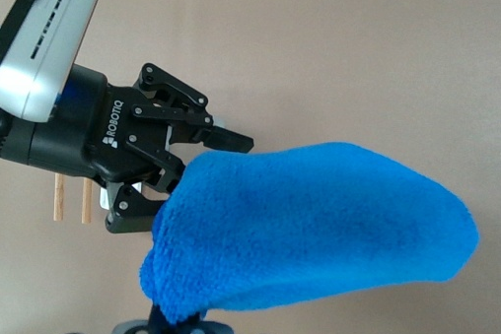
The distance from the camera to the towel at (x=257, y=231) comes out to 0.140 metres.
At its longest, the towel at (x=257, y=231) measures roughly 0.123 metres.
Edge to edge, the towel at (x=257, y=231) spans 0.063 metres.
